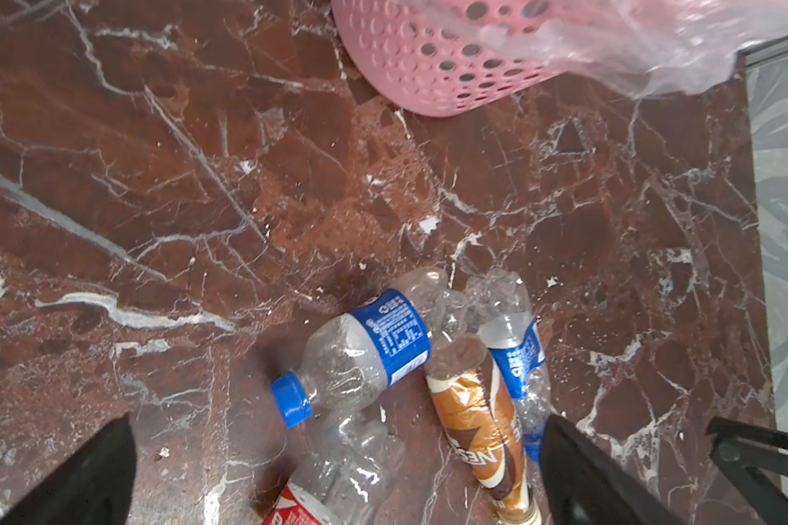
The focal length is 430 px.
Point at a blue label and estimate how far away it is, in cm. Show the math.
Position in the image: (391, 322)
Opposite edges: (375, 345), (421, 319)
Size in the image = sqrt((421 - 375)^2 + (345 - 319)^2) = 53 px
Physical size ≈ 3.9 cm
Distance = focal length * physical size / size in the image = 430 * 3.9 / 53 = 31.6 cm
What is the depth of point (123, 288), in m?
0.29
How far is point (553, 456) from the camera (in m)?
0.09
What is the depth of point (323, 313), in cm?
34.4
